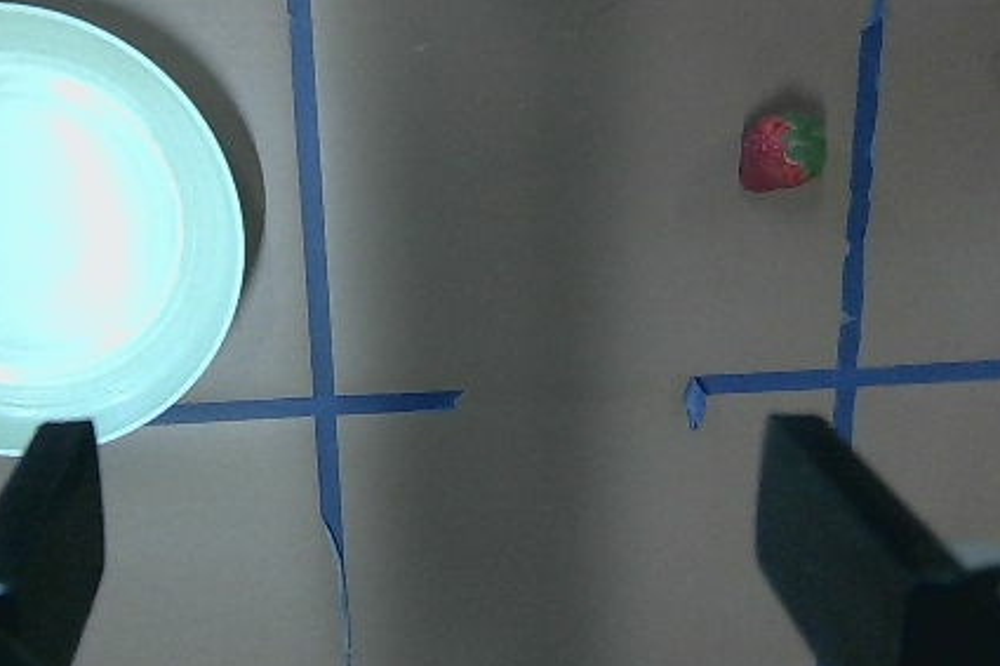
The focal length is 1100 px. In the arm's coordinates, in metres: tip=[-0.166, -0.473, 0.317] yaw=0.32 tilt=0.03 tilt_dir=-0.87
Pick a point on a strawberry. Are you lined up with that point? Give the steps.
Strawberry: at (787, 140)
Going straight down, the gripper lands at: (382, 97)
Gap right in the image ≈ 0.162 m
Gap up in the image ≈ -0.017 m
Image right, in the arm's axes = (cos(yaw), sin(yaw)) = (cos(0.32), sin(0.32)) = (0.949, 0.315)
Image up, in the arm's axes = (-sin(yaw), cos(yaw)) = (-0.315, 0.949)
Move = gap right × image right + gap up × image up = 0.162 × (0.949, 0.315) + (-0.017) × (-0.315, 0.949) = (0.159, 0.035) m
New position = tip + move = (-0.166, -0.473) + (0.159, 0.035) = (-0.007, -0.438) m
Length of the move = √(0.159² + 0.035²) = 0.163 m
Lined up (within 0.02 m)? 0.163 ≥ 0.02, so no
